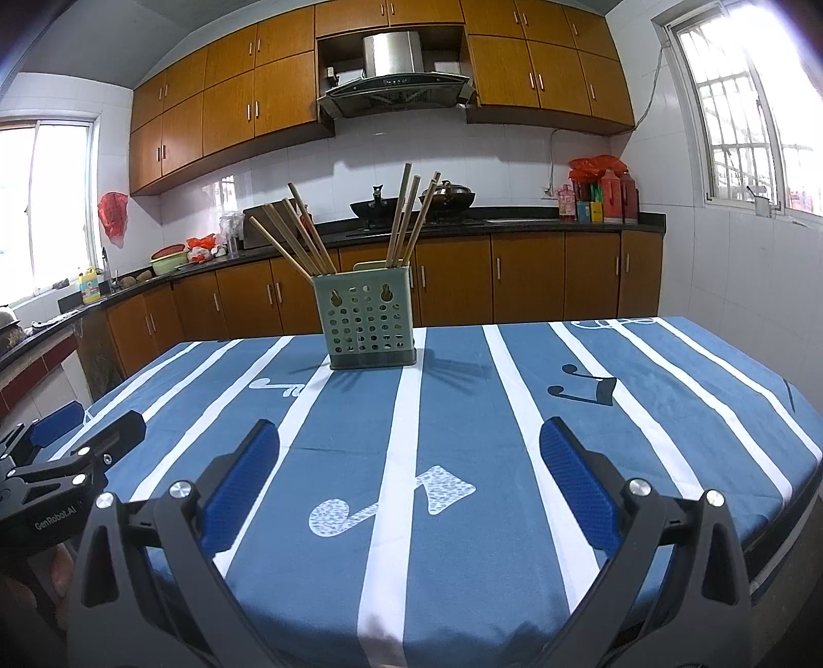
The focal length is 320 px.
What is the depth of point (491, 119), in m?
1.653
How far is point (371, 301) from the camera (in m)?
0.422
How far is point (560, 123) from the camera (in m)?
1.589
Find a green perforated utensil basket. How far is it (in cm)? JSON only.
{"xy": [364, 307], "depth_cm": 42.6}
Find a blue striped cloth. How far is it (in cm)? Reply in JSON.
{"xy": [410, 530], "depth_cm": 20.1}
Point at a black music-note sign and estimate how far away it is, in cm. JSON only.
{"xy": [604, 390], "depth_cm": 33.5}
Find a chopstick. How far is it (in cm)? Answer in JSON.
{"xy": [312, 230], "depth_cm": 36.6}
